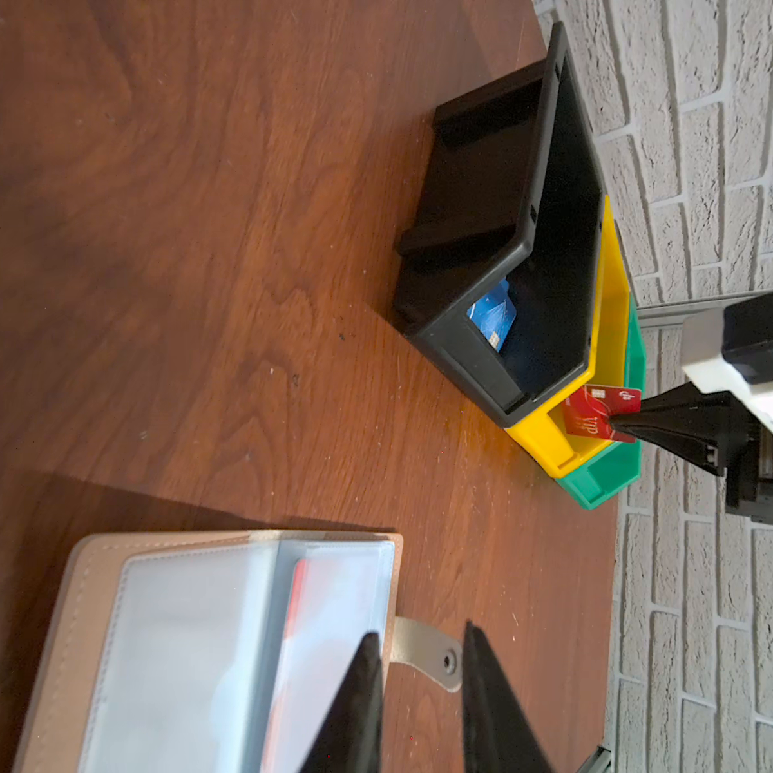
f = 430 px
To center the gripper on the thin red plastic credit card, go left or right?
right
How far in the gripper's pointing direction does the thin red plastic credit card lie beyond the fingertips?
253mm
